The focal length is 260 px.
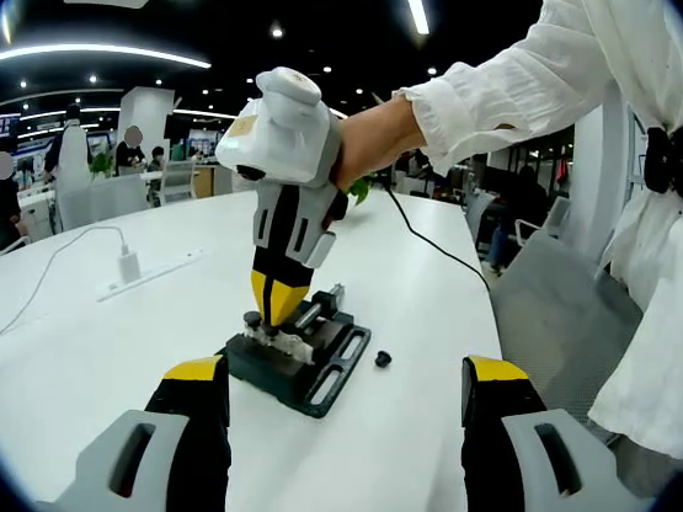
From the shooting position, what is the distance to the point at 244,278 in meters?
0.445

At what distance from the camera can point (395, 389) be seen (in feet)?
0.806

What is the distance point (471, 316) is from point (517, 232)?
89.51 inches

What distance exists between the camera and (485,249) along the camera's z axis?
271.4 cm

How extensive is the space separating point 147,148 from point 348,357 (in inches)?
250.48

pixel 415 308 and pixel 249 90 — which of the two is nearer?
pixel 415 308

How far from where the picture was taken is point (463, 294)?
0.469 m

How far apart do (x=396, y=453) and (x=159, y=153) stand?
5.340 metres

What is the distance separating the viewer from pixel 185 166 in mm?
2701

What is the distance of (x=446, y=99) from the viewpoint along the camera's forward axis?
0.571 feet

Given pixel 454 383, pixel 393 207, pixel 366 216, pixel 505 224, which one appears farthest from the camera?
pixel 505 224

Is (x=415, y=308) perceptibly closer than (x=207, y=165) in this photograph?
Yes

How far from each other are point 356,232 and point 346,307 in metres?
0.439

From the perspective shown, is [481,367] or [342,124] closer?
[481,367]

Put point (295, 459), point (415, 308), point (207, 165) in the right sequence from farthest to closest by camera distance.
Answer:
point (207, 165) > point (415, 308) > point (295, 459)

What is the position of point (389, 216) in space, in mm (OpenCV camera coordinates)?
(210, -174, 1113)

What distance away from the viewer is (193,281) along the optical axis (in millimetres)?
407

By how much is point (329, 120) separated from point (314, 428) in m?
0.252

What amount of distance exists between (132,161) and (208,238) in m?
4.241

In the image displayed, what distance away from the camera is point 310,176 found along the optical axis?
0.559 ft

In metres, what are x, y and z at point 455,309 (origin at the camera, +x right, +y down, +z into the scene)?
(0.198, 0.093, 0.412)

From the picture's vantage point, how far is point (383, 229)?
883mm

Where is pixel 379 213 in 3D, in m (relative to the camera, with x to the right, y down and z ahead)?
(0.173, -0.193, 1.162)
